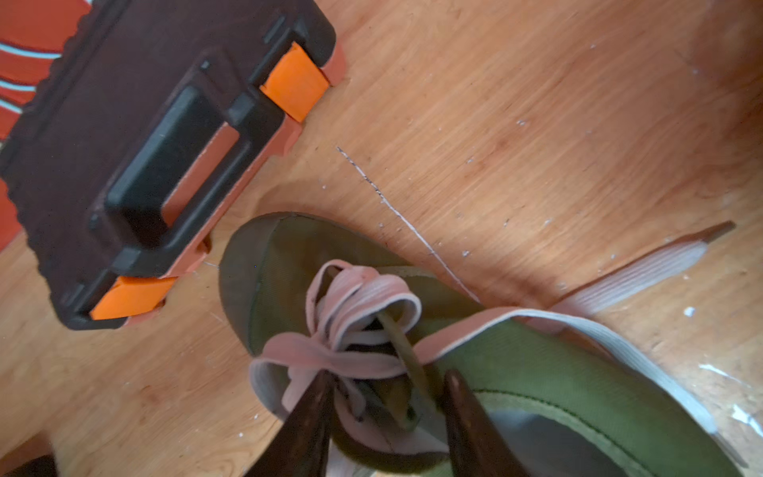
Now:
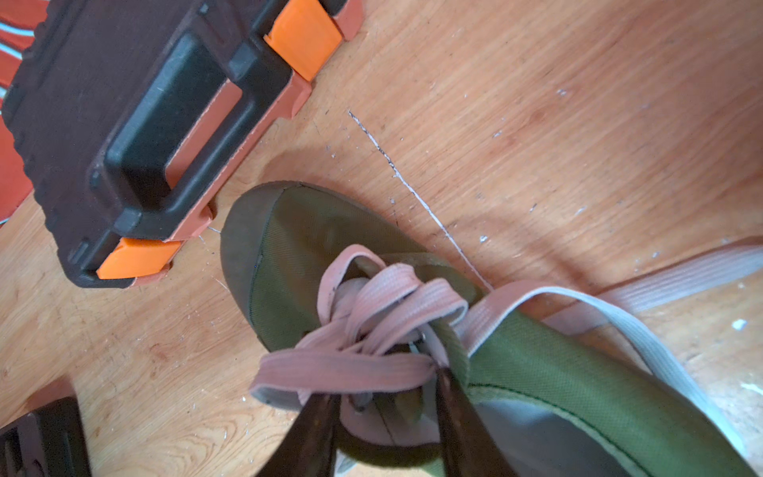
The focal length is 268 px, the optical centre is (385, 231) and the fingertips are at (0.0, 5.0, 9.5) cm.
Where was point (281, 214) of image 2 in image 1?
[278, 242]
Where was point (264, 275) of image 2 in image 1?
[262, 302]
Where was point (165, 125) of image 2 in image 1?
[164, 168]
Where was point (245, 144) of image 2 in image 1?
[241, 181]
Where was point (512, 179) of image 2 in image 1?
[486, 199]
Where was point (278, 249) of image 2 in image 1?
[275, 275]
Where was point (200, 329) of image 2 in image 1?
[194, 365]
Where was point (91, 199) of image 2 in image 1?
[89, 241]
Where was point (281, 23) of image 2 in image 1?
[275, 75]
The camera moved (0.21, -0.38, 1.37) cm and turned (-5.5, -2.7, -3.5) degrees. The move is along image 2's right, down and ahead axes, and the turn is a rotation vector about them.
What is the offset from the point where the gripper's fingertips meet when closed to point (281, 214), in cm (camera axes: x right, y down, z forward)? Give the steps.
Match in image 1: (278, 242)
Lens distortion: small
Without the rotation = (278, 242) rotated by (5.5, 2.7, 3.5) degrees = (293, 210)
Shift in x = 293 - 281 = 12 px
Pixels from centre = 293 - 385 = -92 px
Depth = (focal length * move right - pixels from centre * move ahead) / shift = (268 * 0.21 - (-92) * 1.37) / 12 = (56.28 - (-126.04)) / 12 = 182.32 / 12 = 15.2 cm
Right of the camera = (x - centre x) * depth / focal length = (281 - 385) * 15.2 / 268 = -5.9 cm
Down from the camera = (y - centre y) * depth / focal length = (214 - 231) * 15.2 / 268 = -1.0 cm
From the fingertips = (right, down, depth) - fingertips = (-5.9, -1.0, 15.2) - (0.0, 5.0, 9.5) = (-5.9, -6.0, 5.7) cm
Between the fingers? no
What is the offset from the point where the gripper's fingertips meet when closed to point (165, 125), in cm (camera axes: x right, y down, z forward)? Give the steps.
Match in image 1: (164, 168)
Lens distortion: small
Without the rotation = (164, 168) rotated by (5.5, 2.7, 3.5) degrees = (183, 130)
Shift in x = 183 - 165 = 18 px
Pixels from centre = 183 - 385 = -202 px
Depth = (focal length * move right - pixels from centre * move ahead) / shift = (268 * 0.21 - (-202) * 1.37) / 18 = (56.28 - (-276.74)) / 18 = 333.02 / 18 = 18.5 cm
Right of the camera ~ -15.3 cm
Down from the camera ~ -6.8 cm
From the fingertips = (right, down, depth) - fingertips = (-15.3, -6.8, 18.5) - (0.0, 5.0, 9.5) = (-15.3, -11.8, 9.0) cm
Between the fingers? no
